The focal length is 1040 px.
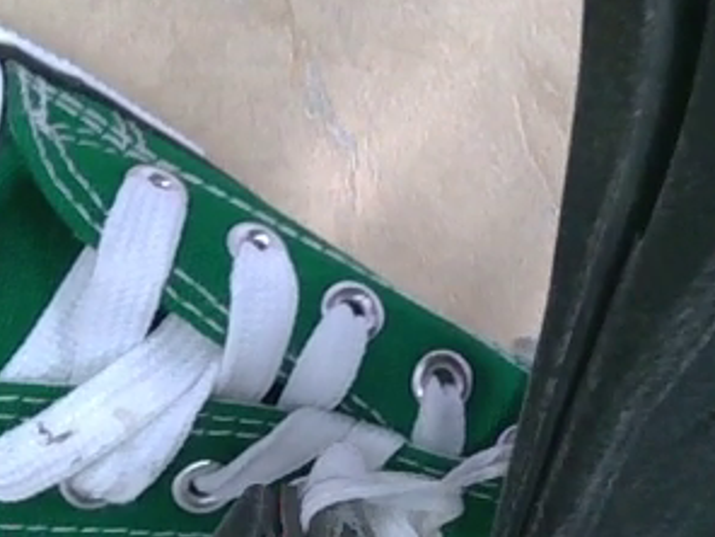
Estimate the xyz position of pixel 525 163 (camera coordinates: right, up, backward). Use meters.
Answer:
(0.039, 0.024, -0.246)

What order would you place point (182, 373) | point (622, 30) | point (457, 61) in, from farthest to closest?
point (457, 61) → point (182, 373) → point (622, 30)

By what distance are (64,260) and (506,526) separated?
0.074m

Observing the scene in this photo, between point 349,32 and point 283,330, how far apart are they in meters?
0.098

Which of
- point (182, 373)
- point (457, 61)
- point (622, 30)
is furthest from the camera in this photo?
point (457, 61)

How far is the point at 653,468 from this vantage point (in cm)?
10.9

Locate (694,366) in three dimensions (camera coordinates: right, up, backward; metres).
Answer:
(0.033, -0.010, -0.101)

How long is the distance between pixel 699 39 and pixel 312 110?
5.35 inches

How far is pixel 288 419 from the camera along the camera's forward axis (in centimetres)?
15.3

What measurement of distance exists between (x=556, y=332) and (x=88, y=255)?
2.85 inches

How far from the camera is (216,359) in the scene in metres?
0.149

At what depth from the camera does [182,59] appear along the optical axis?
0.209 m

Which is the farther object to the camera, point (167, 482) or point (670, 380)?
point (167, 482)

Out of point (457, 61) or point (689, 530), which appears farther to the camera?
point (457, 61)

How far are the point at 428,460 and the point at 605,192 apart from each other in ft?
0.211

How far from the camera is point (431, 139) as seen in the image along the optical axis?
0.234 metres

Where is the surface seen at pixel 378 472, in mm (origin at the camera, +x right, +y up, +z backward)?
(3, -31, -153)

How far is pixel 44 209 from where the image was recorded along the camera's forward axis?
6.02 inches

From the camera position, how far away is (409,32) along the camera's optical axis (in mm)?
235

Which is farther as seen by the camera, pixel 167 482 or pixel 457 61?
pixel 457 61

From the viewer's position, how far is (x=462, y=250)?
0.234 m

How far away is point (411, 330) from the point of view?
15.9cm

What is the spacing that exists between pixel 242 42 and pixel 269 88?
0.035 feet
